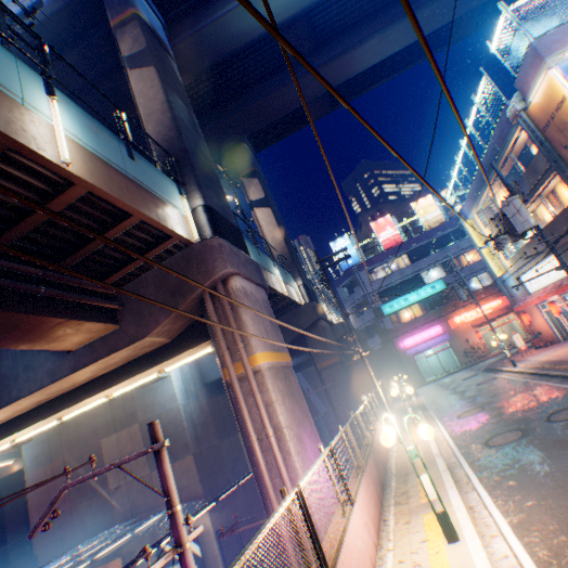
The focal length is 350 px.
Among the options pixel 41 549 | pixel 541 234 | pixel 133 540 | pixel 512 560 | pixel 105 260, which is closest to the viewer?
pixel 512 560

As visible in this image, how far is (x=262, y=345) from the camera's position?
37.1 ft

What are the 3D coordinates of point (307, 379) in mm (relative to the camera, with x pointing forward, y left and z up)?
(69662, -4858, -19123)

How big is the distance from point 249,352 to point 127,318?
14.6 feet

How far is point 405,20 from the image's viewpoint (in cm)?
2393

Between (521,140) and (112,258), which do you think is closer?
(112,258)

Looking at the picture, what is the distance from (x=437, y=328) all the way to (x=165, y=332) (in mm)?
34511

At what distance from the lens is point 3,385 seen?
1307cm

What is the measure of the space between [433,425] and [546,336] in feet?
49.7

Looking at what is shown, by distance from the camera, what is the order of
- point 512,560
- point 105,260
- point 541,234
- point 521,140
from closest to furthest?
point 512,560 < point 105,260 < point 541,234 < point 521,140

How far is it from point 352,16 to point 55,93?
23.8 m

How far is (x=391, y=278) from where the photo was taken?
136 feet

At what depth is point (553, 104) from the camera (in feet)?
45.3

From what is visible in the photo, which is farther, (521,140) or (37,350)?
(521,140)

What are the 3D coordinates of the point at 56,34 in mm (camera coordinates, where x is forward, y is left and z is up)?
(17696, 11255, 12468)

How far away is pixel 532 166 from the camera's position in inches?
682

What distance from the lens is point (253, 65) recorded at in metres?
25.0

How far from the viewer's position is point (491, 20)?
2852cm

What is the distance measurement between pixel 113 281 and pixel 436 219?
40.9 meters

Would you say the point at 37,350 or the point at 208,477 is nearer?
the point at 37,350

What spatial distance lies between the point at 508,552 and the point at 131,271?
12428 mm

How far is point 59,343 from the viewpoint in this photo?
1163cm

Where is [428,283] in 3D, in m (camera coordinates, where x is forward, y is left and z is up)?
(39.94, -17.14, 0.09)
